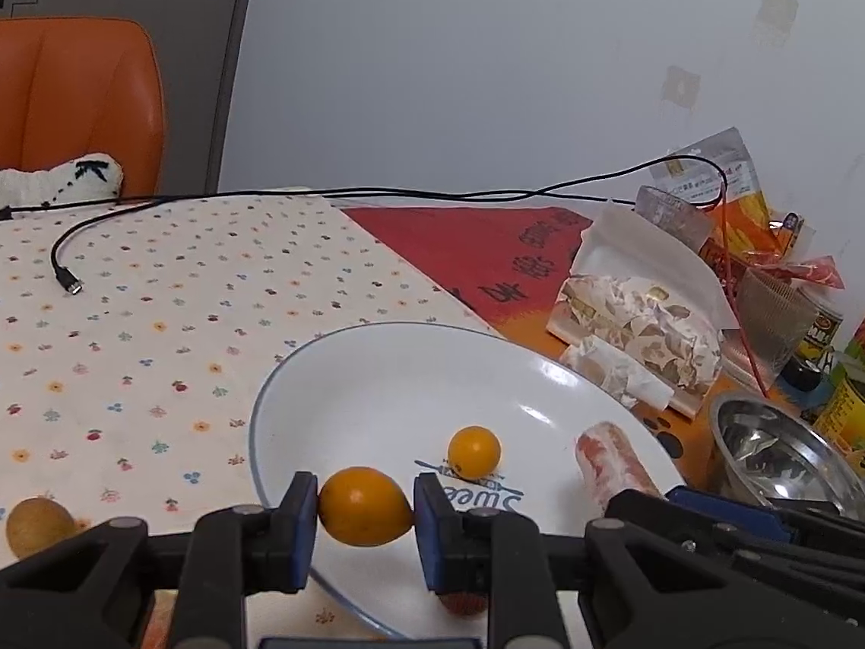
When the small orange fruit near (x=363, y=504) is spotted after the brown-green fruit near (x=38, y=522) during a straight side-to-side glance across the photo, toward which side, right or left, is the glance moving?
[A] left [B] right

[B]

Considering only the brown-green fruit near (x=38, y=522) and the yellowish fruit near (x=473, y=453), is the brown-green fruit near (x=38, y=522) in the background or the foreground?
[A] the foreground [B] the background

[A]

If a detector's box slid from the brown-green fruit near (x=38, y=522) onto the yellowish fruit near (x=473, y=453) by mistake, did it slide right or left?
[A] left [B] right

[B]

